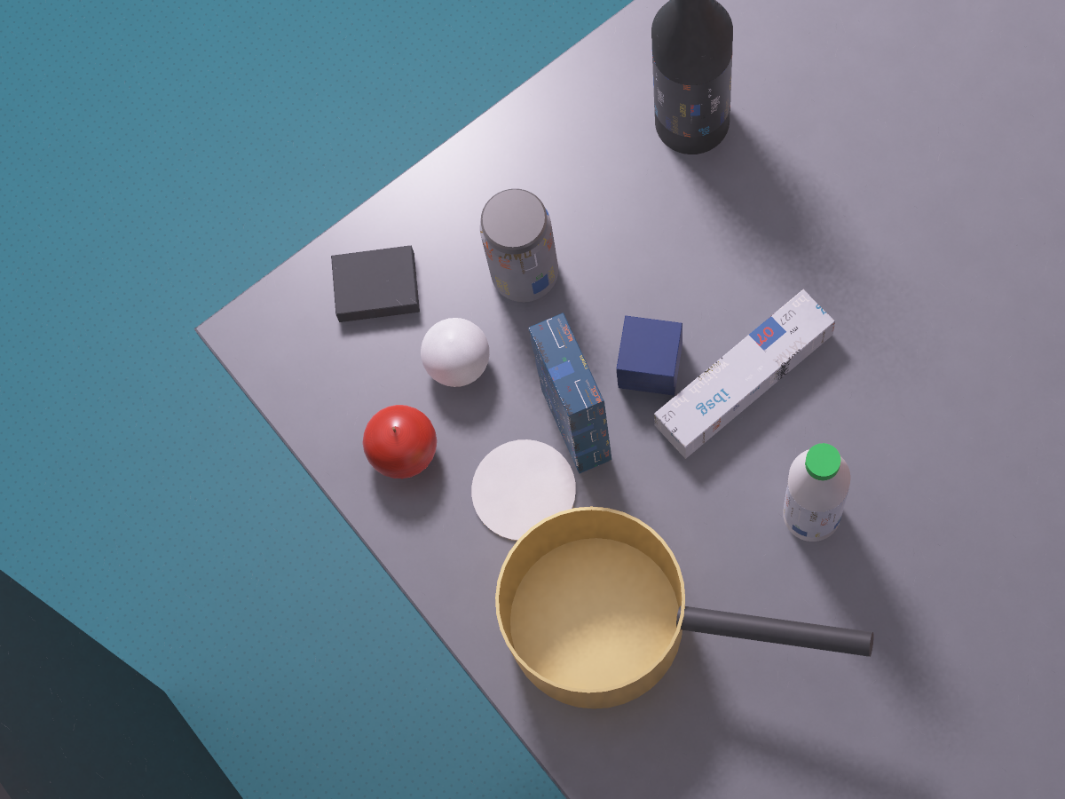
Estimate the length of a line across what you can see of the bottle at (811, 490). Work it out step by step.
True size: about 5.2 cm
Edges: (787, 485), (845, 499)
Size in the image = sqrt((845 - 787)^2 + (499 - 485)^2) = 60 px
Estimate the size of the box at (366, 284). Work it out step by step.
True size: about 8.1 cm
Edges: (334, 289), (415, 278)
Size in the image = sqrt((415 - 334)^2 + (289 - 278)^2) = 82 px
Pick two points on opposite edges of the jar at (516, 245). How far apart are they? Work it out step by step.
True size: about 6.5 cm
Edges: (486, 253), (553, 236)
Size in the image = sqrt((553 - 486)^2 + (253 - 236)^2) = 69 px
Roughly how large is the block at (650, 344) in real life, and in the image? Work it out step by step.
True size: about 6.9 cm
Edges: (644, 390), (654, 320)
Size in the image = sqrt((654 - 644)^2 + (390 - 320)^2) = 71 px
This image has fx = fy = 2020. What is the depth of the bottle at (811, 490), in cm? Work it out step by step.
Depth = focal length * true size / size in the image = 2020 * 5.2 / 60 = 175.1 cm
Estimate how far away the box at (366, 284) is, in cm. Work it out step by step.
Depth = focal length * true size / size in the image = 2020 * 8.1 / 82 = 199.5 cm
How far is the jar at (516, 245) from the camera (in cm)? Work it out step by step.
Depth = focal length * true size / size in the image = 2020 * 6.5 / 69 = 190.3 cm
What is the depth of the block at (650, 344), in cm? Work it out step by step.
Depth = focal length * true size / size in the image = 2020 * 6.9 / 71 = 196.3 cm
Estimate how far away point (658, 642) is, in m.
1.880
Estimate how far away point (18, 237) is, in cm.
311.2
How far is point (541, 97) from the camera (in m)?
2.075
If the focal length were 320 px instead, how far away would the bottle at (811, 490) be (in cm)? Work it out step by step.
Depth = focal length * true size / size in the image = 320 * 5.2 / 60 = 27.7 cm
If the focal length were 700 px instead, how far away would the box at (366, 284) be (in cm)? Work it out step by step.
Depth = focal length * true size / size in the image = 700 * 8.1 / 82 = 69.1 cm
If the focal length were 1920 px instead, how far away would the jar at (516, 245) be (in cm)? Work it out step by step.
Depth = focal length * true size / size in the image = 1920 * 6.5 / 69 = 180.9 cm
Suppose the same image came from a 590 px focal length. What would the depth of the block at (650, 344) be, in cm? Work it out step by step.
Depth = focal length * true size / size in the image = 590 * 6.9 / 71 = 57.3 cm
